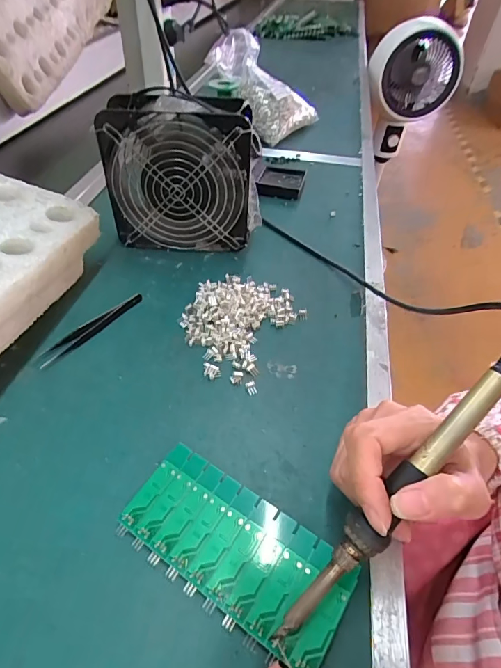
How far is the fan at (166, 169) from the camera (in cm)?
43.9
